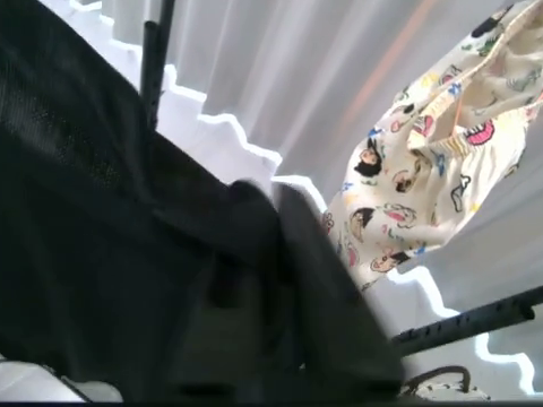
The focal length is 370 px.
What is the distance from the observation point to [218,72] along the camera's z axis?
136.5cm

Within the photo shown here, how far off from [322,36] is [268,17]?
0.190m

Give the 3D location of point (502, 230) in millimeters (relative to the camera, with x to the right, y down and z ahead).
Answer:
(660, 76, 1122)

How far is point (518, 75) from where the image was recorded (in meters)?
0.389

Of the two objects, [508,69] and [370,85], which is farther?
[370,85]

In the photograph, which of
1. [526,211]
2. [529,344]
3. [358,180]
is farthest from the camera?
[529,344]

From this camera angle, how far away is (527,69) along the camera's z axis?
38.2 cm

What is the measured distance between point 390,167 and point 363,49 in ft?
2.115

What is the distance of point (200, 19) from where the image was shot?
127.4 cm

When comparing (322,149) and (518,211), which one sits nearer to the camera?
(518,211)

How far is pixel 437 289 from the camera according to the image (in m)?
1.397

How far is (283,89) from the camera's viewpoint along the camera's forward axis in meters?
1.252

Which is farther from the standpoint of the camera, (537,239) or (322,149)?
(322,149)

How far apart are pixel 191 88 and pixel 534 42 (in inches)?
51.06

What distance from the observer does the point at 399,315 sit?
131.3cm

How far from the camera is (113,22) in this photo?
1512mm

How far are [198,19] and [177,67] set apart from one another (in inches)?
9.85

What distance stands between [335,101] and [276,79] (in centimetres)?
22.0

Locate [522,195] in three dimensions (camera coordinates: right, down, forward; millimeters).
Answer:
(656, -22, 1034)

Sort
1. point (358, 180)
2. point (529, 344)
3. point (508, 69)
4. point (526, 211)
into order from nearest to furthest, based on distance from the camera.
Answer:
point (508, 69) → point (358, 180) → point (526, 211) → point (529, 344)

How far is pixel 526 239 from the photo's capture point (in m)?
1.097

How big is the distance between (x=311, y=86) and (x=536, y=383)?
1.301 meters

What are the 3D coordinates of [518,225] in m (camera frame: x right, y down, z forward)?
(0.683, 0.061, 1.090)
